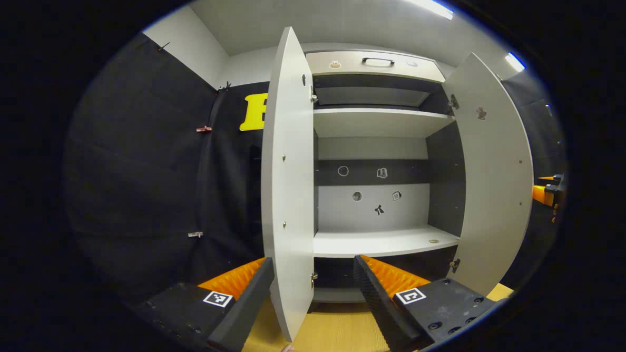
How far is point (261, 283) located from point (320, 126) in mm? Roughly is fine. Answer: 570 millimeters
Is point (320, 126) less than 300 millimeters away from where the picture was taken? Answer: nope
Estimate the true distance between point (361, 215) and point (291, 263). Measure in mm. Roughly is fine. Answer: 522 millimeters
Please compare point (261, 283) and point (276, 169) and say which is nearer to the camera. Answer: point (261, 283)
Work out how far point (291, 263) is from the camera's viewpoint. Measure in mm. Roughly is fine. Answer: 208 millimeters
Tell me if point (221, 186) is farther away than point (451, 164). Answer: yep
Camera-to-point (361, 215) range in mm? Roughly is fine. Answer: 671 millimeters
